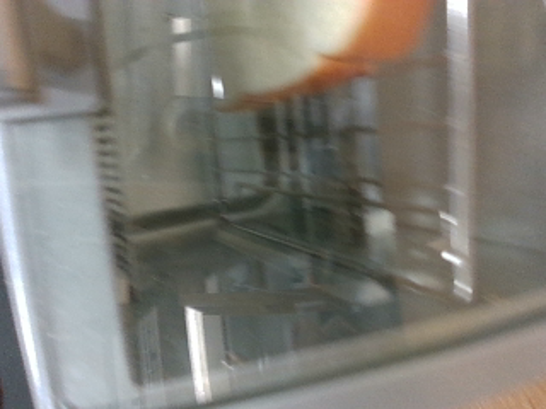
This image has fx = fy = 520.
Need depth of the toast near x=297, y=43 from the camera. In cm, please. Around 16.6 centimeters
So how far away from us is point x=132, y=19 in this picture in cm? Around 32.6 centimeters
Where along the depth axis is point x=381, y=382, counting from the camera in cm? Around 13.8 centimeters
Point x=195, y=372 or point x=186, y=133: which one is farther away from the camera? Point x=186, y=133
